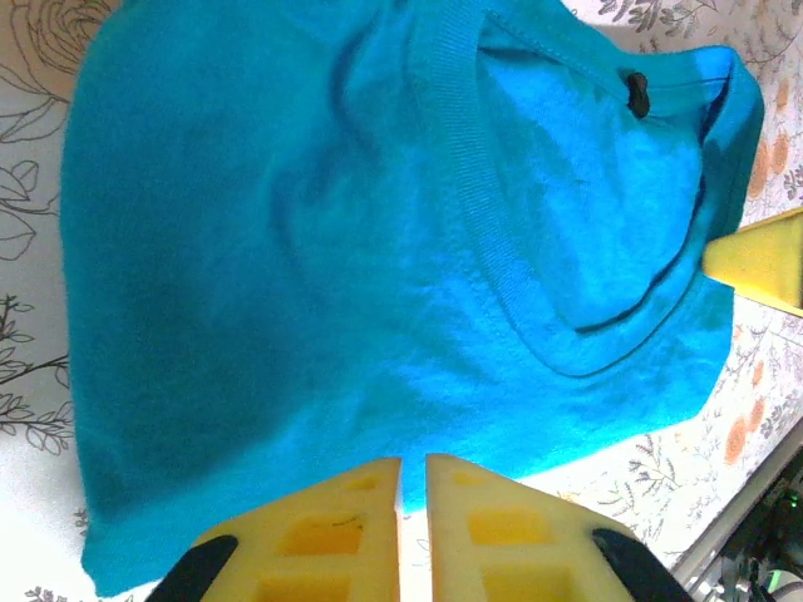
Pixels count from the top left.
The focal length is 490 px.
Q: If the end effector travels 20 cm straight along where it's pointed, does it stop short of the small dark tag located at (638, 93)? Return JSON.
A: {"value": false}
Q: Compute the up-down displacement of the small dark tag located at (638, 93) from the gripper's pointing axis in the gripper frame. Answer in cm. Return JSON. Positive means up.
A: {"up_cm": 6.4}
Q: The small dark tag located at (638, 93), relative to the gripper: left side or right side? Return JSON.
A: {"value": "right"}
